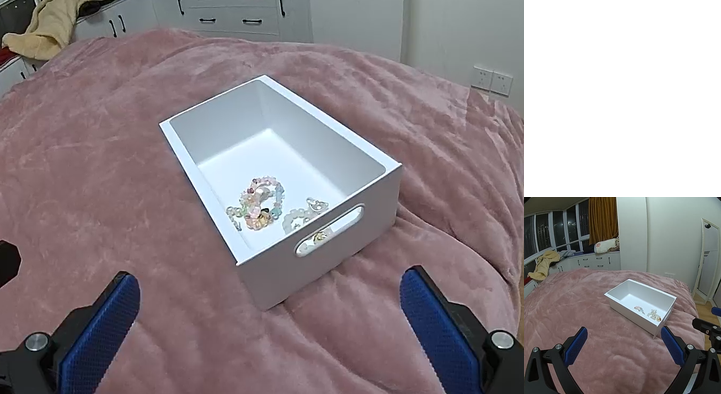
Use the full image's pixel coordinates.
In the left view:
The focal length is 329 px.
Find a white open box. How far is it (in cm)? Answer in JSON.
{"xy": [352, 207], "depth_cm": 30.4}
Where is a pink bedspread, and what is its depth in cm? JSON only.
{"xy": [85, 169], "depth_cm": 54.6}
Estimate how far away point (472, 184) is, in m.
0.358
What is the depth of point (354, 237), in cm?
33.8
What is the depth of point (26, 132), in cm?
63.2
